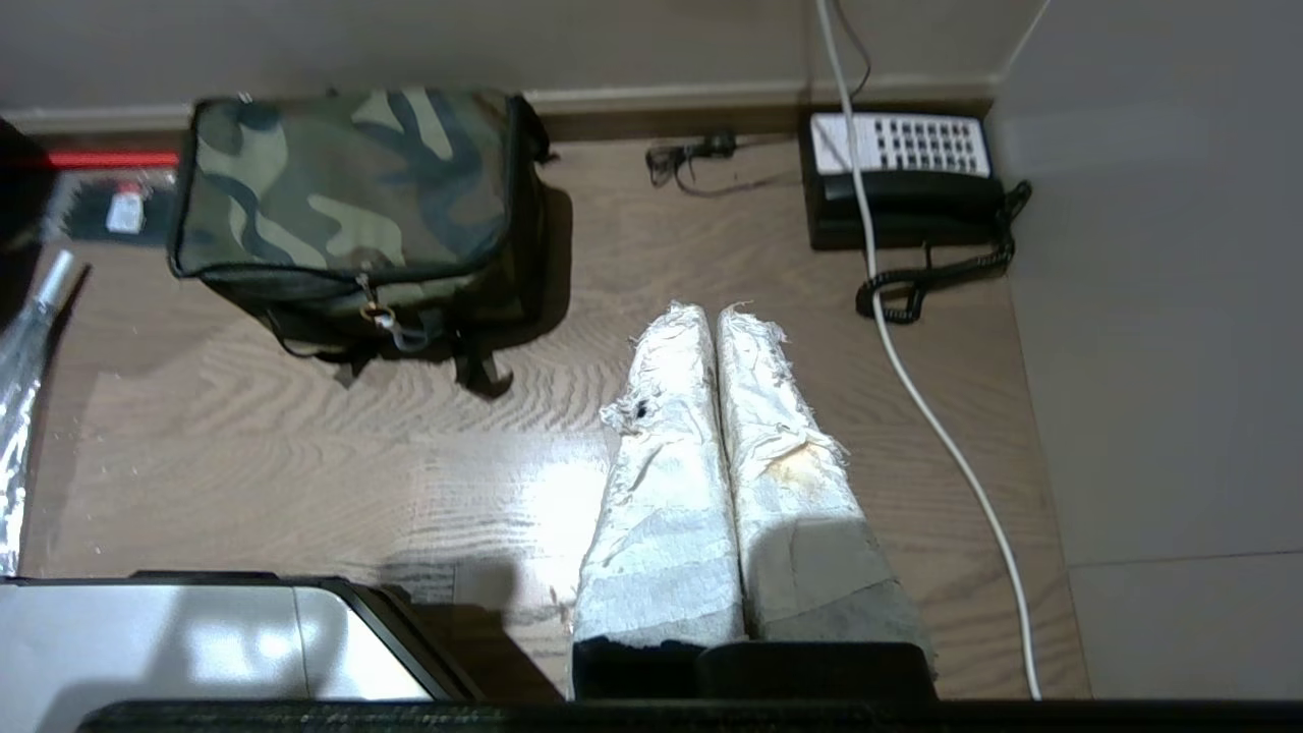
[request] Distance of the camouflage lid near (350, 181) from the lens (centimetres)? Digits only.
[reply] 61.3
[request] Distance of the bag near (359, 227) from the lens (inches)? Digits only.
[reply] 23.8
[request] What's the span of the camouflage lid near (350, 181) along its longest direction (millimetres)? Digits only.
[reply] 304
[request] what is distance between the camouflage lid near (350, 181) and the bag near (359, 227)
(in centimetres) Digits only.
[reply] 4.8
